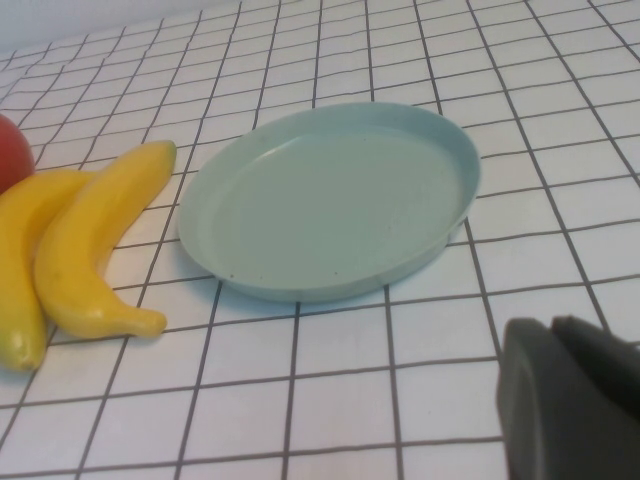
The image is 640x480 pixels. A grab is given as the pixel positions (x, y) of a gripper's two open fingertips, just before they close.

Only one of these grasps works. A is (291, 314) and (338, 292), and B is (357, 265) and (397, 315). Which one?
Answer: B

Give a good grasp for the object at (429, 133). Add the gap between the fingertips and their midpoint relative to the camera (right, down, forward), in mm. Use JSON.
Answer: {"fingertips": [[371, 260], [413, 308]], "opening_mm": 46, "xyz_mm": [41, 17, 337]}

